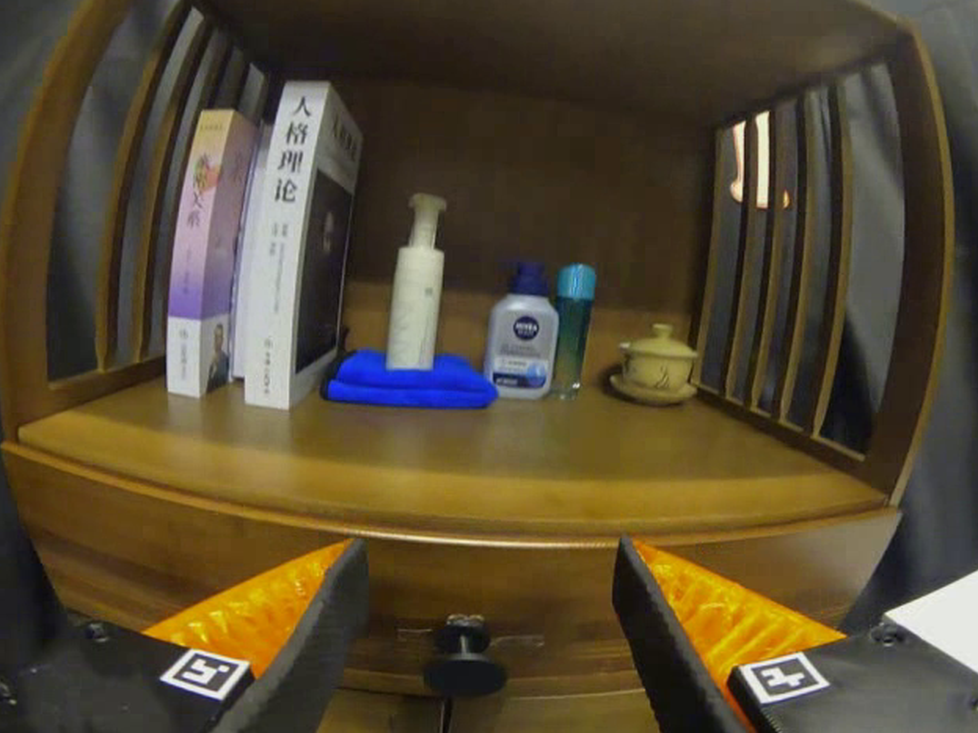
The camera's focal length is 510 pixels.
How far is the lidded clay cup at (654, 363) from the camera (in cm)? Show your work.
Actual size: about 7.7 cm
Edge pixels: (620, 360), (695, 367)
Size in pixels = sqrt((695 - 620)^2 + (367 - 360)^2) = 75 px
Depth = focal length * actual size / size in pixels = 510 * 7.7 / 75 = 52.4 cm
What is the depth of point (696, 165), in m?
0.576
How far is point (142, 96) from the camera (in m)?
0.257
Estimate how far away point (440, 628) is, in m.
0.210
